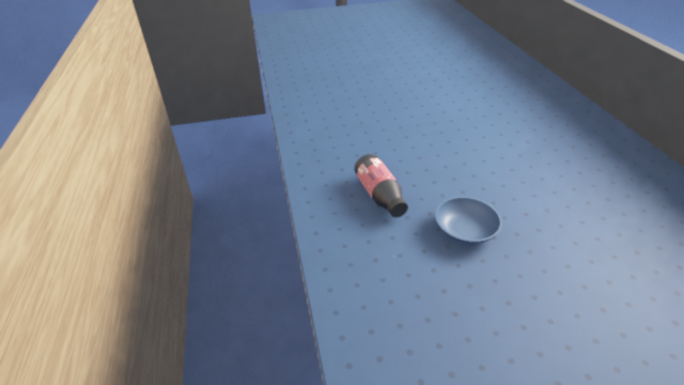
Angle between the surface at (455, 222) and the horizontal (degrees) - 2°
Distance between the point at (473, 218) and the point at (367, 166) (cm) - 18.9 centimeters
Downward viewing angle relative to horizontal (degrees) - 40°
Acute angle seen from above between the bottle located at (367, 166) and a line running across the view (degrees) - 69°
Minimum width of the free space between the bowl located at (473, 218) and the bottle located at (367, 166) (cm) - 4.2 centimeters
